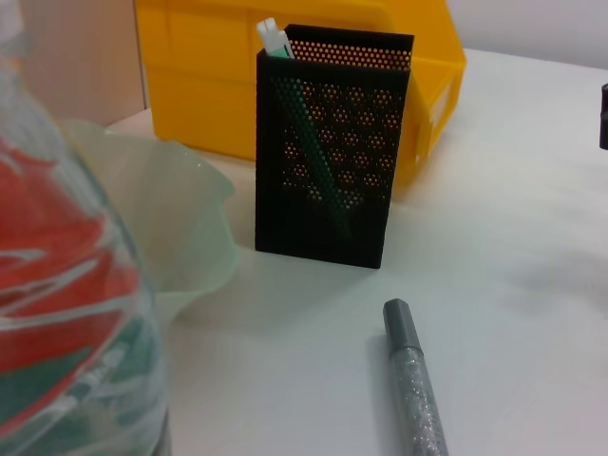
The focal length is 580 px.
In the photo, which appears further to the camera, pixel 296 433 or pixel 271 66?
pixel 271 66

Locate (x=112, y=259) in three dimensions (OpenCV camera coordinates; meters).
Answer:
(-0.032, 0.005, 0.099)

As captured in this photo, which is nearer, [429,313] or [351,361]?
[351,361]

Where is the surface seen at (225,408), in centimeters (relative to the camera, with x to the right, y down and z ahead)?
(-2.9, 7.1, 23.2)

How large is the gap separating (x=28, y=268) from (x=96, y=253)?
0.040ft

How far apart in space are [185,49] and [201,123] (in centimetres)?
5.4

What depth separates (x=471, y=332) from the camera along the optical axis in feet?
0.910

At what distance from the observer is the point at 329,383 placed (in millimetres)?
246

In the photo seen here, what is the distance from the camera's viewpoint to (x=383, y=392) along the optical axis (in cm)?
24.2

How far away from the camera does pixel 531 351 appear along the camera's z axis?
0.879 feet

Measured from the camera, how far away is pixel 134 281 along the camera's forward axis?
108mm

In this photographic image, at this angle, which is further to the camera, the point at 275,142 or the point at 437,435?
the point at 275,142

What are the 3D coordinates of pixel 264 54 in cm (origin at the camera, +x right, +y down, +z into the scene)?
(-1.5, -8.2, 27.0)

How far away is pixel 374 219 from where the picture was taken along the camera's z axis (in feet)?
0.995

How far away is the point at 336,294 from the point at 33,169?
0.736 ft

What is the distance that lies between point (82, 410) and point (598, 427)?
0.212m

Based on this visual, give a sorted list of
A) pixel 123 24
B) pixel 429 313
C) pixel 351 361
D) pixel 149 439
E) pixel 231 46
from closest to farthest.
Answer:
pixel 149 439, pixel 351 361, pixel 429 313, pixel 231 46, pixel 123 24

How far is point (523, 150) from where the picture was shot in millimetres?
468

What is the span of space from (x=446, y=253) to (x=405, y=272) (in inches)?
1.32

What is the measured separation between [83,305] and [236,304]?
0.196m

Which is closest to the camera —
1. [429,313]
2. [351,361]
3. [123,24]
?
[351,361]

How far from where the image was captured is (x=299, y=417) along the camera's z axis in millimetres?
230

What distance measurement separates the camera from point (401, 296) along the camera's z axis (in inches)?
11.75
